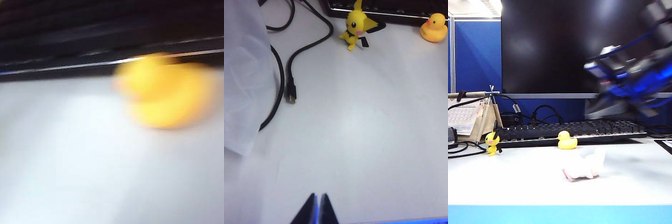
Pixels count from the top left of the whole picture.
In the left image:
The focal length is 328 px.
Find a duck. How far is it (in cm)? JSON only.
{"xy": [165, 89], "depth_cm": 19.9}
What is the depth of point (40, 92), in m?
0.297
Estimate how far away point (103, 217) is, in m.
0.207
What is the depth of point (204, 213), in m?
0.180
